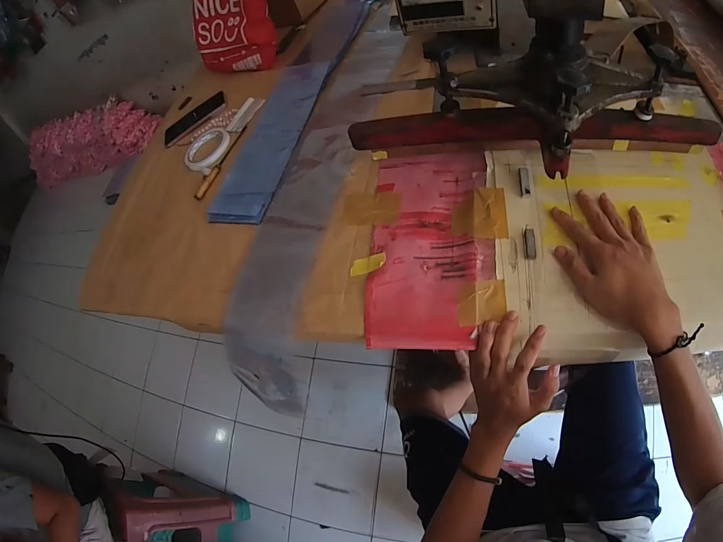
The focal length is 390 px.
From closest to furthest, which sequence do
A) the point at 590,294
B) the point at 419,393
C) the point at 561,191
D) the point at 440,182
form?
the point at 590,294, the point at 561,191, the point at 440,182, the point at 419,393

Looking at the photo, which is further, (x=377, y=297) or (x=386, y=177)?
(x=386, y=177)

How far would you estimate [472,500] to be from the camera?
379mm

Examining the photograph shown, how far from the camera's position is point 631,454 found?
14.83 inches

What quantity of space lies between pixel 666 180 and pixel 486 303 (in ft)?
0.982

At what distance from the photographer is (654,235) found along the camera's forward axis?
0.352 m

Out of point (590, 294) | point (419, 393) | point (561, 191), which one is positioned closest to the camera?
point (590, 294)

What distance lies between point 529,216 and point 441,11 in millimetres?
368

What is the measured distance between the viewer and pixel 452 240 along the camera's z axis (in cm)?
43.4

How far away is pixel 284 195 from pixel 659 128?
0.512 metres

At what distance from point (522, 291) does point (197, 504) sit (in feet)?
3.810

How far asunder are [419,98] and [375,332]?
38.0 centimetres

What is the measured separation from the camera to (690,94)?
1.382 feet

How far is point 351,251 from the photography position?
466mm

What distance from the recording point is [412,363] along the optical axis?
1.245 m

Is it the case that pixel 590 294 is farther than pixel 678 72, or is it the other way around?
pixel 678 72

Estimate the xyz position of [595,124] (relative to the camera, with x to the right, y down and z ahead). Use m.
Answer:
(0.274, -0.178, 0.379)

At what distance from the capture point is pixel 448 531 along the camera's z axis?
0.372 meters

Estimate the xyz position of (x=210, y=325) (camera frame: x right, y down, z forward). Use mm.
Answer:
(-199, 70, 477)

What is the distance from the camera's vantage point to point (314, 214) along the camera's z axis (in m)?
0.511

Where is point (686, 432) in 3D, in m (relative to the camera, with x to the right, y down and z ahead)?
(0.309, 0.167, 0.255)

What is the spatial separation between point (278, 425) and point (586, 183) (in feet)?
4.049

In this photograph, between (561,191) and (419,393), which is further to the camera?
(419,393)
